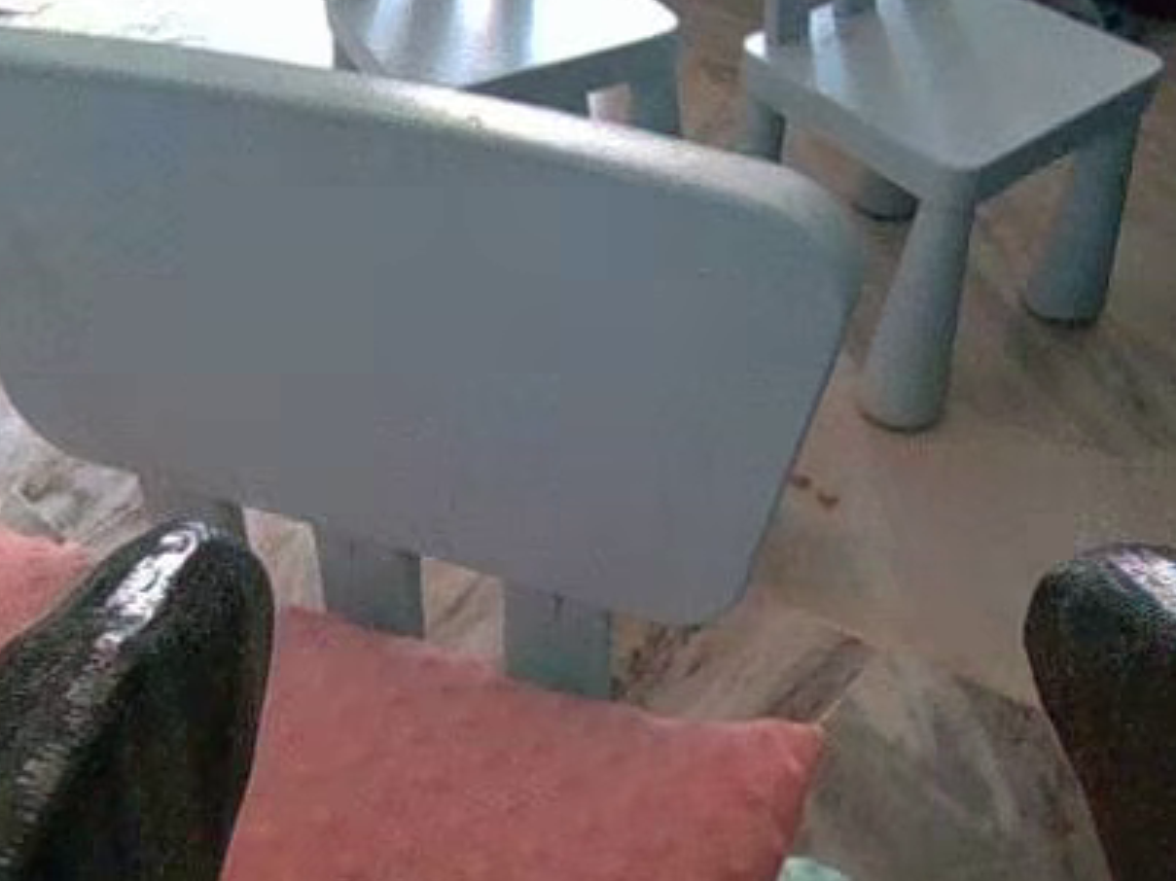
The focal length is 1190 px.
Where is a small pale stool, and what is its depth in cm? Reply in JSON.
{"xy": [952, 83], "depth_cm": 108.0}
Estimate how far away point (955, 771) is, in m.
0.942
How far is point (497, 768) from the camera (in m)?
0.433
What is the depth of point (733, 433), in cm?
38.9
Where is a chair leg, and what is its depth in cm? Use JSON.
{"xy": [906, 366], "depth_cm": 115.3}
